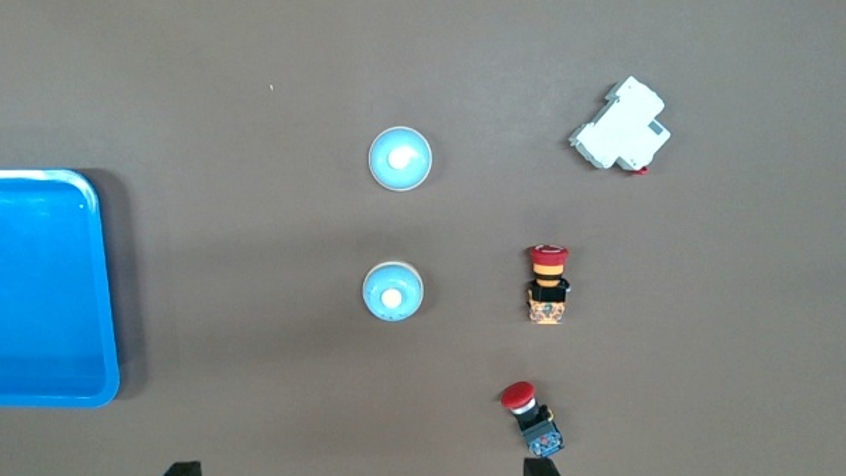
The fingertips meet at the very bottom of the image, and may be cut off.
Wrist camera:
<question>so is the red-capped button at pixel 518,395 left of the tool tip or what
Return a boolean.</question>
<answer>false</answer>
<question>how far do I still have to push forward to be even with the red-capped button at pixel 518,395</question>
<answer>40.4 centimeters</answer>
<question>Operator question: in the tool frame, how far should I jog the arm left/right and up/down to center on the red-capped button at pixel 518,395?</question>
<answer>right 14.3 centimeters, then down 12.0 centimeters</answer>
